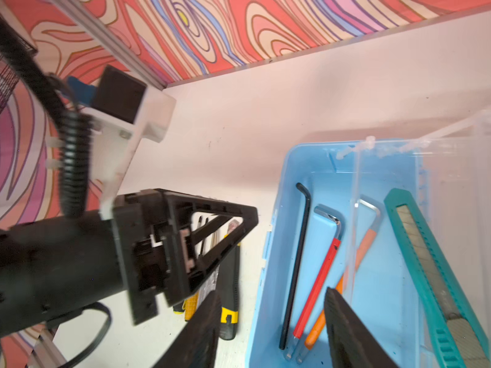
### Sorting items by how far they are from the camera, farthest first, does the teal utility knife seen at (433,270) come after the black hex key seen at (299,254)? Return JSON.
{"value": "yes"}

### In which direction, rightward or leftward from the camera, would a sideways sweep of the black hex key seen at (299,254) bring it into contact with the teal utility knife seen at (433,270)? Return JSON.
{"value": "rightward"}

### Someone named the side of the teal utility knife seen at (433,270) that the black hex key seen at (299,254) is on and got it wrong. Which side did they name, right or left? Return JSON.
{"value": "right"}

